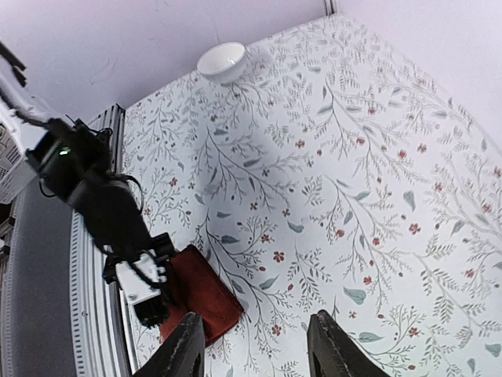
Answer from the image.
Quick one: lateral offset from the jaws to the dark red terry towel @ (199,292)?

7.8 cm left.

In gripper-forward terms, how far away is the dark red terry towel @ (199,292) from the tips?

About 20.7 cm.

